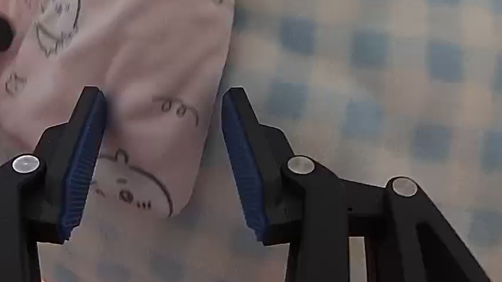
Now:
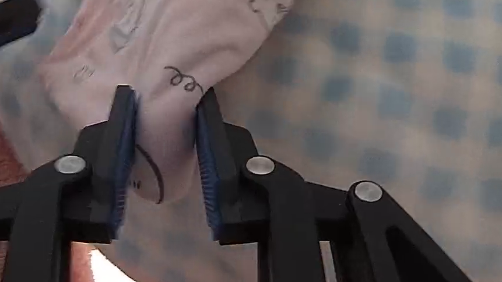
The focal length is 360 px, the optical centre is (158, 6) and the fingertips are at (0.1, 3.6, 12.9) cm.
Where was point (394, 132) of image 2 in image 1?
[368, 153]
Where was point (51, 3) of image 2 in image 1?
out of view
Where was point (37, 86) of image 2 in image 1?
out of view
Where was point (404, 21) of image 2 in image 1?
[373, 14]
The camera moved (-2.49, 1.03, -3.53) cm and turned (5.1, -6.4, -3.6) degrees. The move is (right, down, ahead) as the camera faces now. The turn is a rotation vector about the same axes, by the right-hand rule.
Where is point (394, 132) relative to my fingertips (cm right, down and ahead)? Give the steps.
Same point in image 1: (368, 153)
Lens distortion: large, but it mostly cancels out here
Without the rotation = (368, 153) rotated by (-5.1, 6.4, 3.6) degrees = (425, 221)
Disparity in y = 221 - 132 = 89 px
Pixels from centre = 221 - 6 = 215 px
Depth = (focal length · move down - pixels from centre · move ahead) / disparity = (360 · 1.03 - 215 · (-3.53)) / 89 = (370.8 - (-758.95)) / 89 = 1129.75 / 89 = 12.7 cm
Right of the camera ≈ 10.4 cm
Down from the camera ≈ 5.6 cm
Offset = (right, down, depth) - fingertips = (10.4, 5.6, 12.7) - (0.1, 3.6, 12.9) = (10.3, 2.0, -0.2) cm
Is that point where the fingertips would close? no
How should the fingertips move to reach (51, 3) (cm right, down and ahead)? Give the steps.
Same point in image 1: out of view, so can't triangulate
Estimated depth ≈ 27.1 cm
Right of the camera ≈ -8.3 cm
Down from the camera ≈ -0.2 cm
Offset = (right, down, depth) - fingertips = (-8.3, -0.2, 27.1) - (0.1, 3.6, 12.9) = (-8.4, -3.8, 14.2) cm
Is that point where the fingertips would close? no
